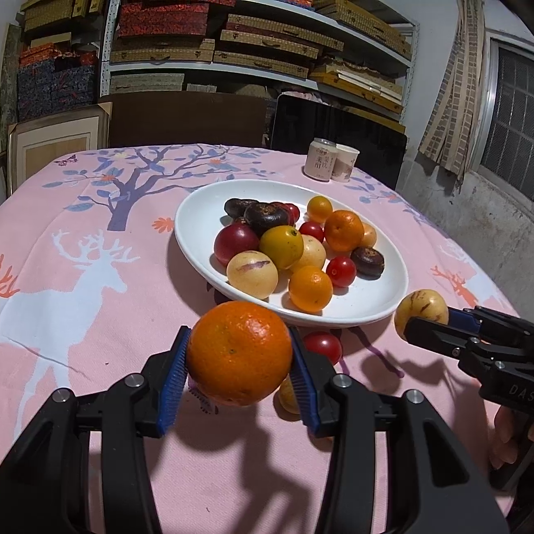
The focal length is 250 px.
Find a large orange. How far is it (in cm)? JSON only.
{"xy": [240, 345], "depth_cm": 9.1}
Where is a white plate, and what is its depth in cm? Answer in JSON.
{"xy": [201, 217], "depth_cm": 27.6}
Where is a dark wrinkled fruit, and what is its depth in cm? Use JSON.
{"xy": [369, 262], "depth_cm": 24.6}
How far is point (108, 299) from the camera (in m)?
0.19
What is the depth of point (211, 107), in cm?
111.2
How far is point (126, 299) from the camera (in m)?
0.20
